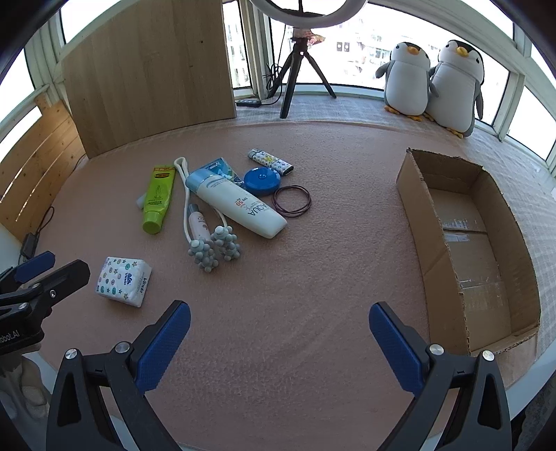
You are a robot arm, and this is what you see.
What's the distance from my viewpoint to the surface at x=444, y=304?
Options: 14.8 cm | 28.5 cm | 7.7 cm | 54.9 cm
14.8 cm
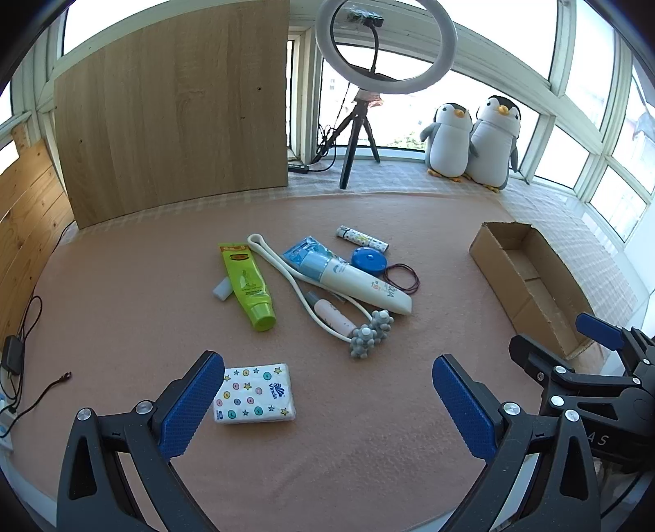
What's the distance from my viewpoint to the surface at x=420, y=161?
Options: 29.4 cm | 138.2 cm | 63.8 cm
63.8 cm
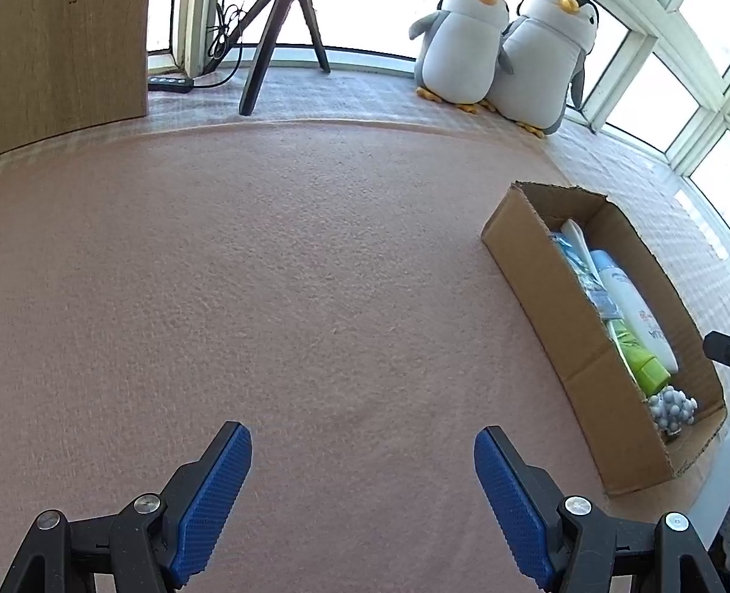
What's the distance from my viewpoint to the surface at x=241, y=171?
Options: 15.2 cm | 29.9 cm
29.9 cm
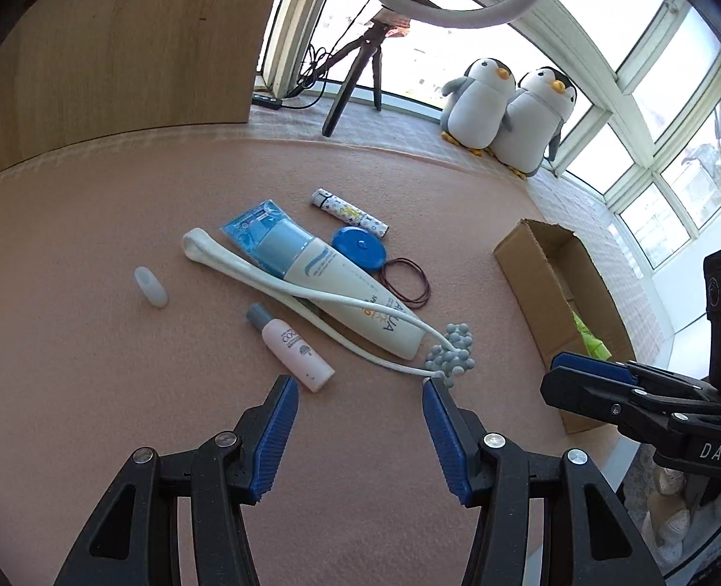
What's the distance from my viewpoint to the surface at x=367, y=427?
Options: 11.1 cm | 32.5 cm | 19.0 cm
19.0 cm
